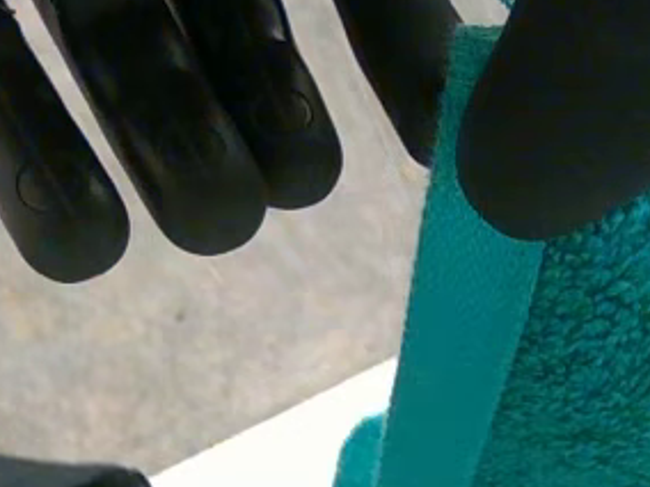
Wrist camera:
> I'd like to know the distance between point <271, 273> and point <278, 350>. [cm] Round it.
roughly 6 centimeters
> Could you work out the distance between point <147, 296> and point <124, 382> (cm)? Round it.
roughly 7 centimeters
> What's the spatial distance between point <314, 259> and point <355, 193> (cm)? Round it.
roughly 6 centimeters
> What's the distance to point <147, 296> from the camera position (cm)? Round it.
roughly 65 centimeters
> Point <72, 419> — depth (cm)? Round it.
roughly 65 centimeters
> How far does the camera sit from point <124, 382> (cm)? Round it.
roughly 65 centimeters
